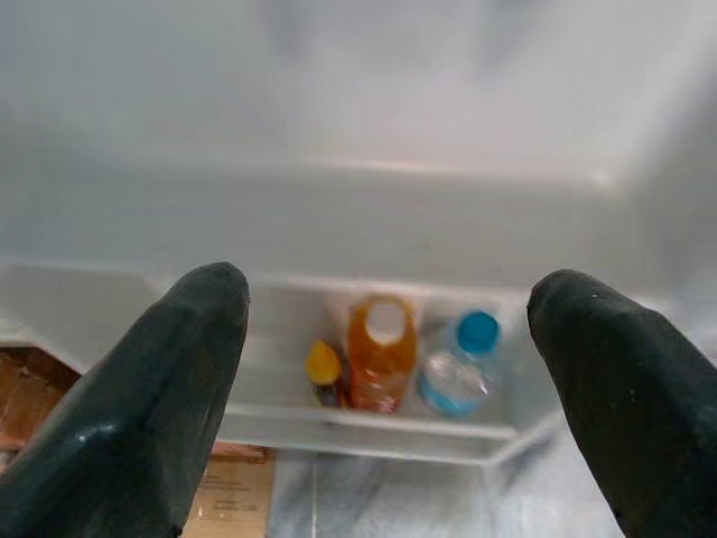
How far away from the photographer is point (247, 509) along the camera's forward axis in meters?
0.70

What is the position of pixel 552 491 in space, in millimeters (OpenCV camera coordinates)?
(300, 357, 706)

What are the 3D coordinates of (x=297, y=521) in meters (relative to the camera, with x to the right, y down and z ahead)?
(-0.094, 0.394, 0.689)

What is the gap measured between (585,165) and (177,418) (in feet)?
0.71

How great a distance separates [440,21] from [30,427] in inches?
33.04

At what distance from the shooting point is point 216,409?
80 millimetres

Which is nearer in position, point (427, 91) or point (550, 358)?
point (550, 358)

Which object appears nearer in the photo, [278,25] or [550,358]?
[550,358]

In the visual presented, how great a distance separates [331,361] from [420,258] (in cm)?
23.3

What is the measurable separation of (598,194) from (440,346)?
0.19m

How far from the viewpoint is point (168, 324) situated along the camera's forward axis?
0.07m

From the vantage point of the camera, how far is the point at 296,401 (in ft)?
1.44

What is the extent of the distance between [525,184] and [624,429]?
0.17 m

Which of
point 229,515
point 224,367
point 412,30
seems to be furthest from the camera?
point 229,515

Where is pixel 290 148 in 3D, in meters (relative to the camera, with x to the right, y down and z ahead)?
(-0.033, -0.054, 0.218)

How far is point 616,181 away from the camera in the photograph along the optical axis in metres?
0.22

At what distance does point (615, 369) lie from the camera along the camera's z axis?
0.07m

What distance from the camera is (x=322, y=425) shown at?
483 millimetres

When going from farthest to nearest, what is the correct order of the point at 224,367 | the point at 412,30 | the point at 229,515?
the point at 229,515, the point at 412,30, the point at 224,367

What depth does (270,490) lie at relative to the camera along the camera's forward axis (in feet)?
2.33

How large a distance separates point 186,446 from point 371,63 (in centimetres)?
15.7

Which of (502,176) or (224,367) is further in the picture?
(502,176)

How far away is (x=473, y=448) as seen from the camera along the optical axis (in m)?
0.46
